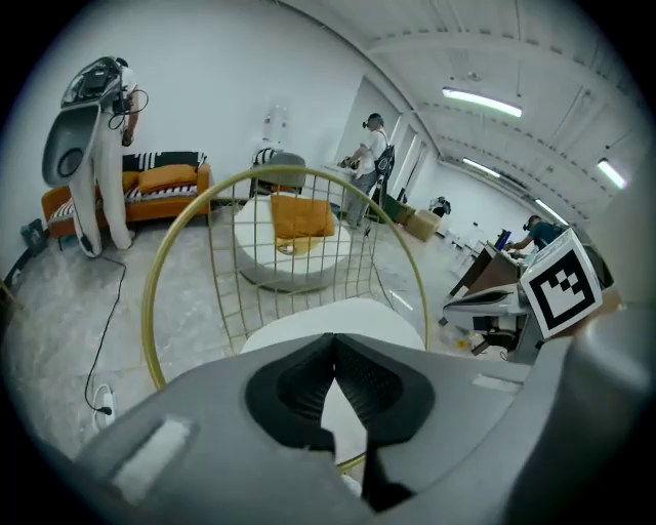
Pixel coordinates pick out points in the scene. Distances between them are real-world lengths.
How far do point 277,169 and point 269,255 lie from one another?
0.743 m

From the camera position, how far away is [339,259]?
3.565 ft

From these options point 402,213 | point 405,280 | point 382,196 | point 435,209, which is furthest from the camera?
point 435,209

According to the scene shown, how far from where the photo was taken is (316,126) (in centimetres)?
177.6

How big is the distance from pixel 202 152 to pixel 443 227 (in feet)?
20.884

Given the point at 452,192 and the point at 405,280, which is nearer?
the point at 405,280

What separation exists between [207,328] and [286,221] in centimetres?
87.4

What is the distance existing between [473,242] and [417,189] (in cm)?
257.2

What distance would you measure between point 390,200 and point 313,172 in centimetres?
306.3

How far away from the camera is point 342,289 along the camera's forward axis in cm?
116.7

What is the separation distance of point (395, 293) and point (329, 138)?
2.338 m

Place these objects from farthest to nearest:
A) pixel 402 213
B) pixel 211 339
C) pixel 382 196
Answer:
pixel 402 213, pixel 382 196, pixel 211 339

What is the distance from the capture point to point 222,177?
1536 mm

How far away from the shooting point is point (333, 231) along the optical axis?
4.255ft

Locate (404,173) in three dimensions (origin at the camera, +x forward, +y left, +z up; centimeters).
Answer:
(379.9, -210.5, 242.3)

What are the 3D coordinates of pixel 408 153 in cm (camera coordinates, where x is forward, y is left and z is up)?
(340.5, -210.6, 284.8)

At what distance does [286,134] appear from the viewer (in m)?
1.536

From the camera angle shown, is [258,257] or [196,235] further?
[196,235]

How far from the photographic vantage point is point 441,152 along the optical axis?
375.9 centimetres

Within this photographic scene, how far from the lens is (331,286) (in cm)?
114.8

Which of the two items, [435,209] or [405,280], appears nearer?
[405,280]

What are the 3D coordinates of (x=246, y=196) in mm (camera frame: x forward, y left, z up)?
(1860, 1123, 854)

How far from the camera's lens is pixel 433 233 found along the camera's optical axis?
3.396 meters
